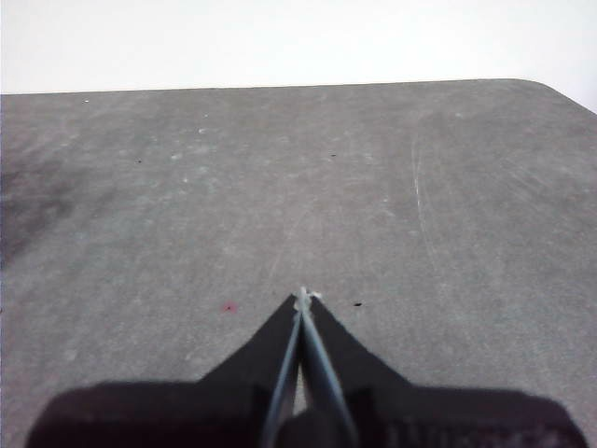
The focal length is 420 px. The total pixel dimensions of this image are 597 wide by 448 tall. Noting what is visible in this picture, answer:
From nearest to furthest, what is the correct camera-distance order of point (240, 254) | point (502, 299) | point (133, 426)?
point (133, 426) < point (502, 299) < point (240, 254)

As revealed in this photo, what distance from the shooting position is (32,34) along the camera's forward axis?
2.179 ft

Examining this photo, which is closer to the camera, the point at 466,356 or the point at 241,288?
the point at 466,356

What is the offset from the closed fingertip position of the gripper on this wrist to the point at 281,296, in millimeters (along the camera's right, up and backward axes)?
(-19, -24, -180)

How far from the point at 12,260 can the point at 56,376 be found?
0.459 ft

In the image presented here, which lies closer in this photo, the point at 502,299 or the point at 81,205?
the point at 502,299

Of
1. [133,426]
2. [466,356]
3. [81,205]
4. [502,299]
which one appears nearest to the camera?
[133,426]

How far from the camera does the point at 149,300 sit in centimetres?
30.2

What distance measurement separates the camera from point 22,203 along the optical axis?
1.360ft

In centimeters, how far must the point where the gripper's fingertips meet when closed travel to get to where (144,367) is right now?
17.4

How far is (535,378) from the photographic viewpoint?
24.4 cm

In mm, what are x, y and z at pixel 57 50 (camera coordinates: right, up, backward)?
(-401, 277, -680)

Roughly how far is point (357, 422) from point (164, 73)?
74.1 centimetres

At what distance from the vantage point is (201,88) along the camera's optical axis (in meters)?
0.724

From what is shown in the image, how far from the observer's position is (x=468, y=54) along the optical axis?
0.706 metres

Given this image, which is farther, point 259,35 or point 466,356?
point 259,35

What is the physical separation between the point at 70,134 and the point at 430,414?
62.0cm

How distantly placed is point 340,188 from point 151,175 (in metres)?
0.206

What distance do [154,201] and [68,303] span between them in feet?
0.464

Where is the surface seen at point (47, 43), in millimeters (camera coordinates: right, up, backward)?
(-414, 287, -673)

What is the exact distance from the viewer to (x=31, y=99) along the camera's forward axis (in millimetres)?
696

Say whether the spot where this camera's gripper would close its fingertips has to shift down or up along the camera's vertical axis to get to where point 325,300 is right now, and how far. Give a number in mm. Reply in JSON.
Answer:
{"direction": "down", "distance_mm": 25}

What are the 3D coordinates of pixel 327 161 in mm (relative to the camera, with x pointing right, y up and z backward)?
(25, 70, -482)

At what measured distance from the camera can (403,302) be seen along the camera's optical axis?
0.295 meters

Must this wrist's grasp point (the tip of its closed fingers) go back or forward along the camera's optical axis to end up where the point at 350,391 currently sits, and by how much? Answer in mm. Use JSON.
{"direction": "back", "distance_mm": 50}

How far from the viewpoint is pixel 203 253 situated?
34.5 centimetres

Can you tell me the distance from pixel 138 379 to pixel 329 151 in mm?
339
